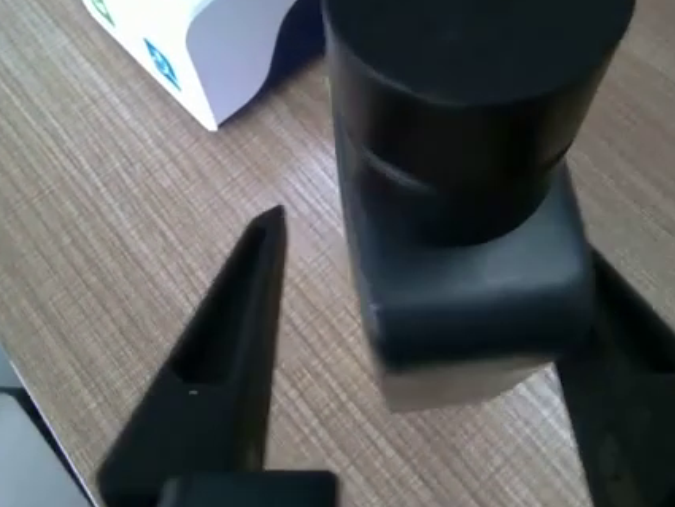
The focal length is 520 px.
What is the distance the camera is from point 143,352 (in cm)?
18.4

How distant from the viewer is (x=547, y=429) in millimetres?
163

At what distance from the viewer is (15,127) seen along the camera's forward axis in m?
0.222

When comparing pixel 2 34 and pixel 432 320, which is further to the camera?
pixel 2 34

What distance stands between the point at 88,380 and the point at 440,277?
6.04 inches

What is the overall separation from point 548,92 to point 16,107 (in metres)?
0.241

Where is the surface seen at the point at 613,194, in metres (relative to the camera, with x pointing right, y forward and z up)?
(0.102, 0.188, 0.022)

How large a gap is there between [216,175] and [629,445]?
169mm

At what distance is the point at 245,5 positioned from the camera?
0.555 ft

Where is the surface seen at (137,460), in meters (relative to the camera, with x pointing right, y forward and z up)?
(-0.027, 0.071, -0.028)

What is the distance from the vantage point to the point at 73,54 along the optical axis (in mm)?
232

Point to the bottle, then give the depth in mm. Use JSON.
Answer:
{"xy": [478, 107], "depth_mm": 48}

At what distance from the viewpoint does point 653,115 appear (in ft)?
0.648

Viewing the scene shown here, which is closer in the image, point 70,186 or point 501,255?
point 501,255

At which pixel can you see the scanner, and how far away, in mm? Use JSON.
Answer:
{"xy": [196, 21], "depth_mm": 162}

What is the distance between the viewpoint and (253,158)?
206 millimetres

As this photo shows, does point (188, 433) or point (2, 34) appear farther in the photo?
point (2, 34)

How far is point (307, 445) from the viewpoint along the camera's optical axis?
0.552 ft

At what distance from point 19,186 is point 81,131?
3.2 cm
